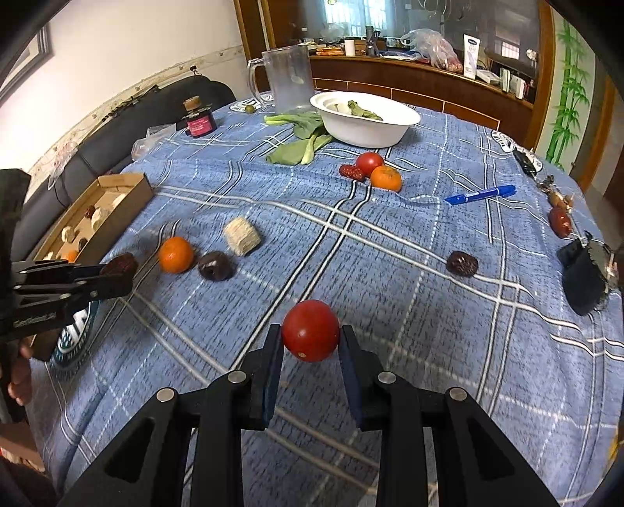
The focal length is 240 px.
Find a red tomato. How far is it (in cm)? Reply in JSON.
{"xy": [311, 330], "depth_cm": 10.7}
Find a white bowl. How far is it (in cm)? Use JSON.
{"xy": [366, 129], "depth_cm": 24.4}
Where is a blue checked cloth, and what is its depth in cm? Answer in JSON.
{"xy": [390, 273], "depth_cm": 17.3}
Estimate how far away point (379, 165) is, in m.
0.221
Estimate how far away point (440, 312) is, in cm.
14.8
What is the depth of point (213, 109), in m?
1.050
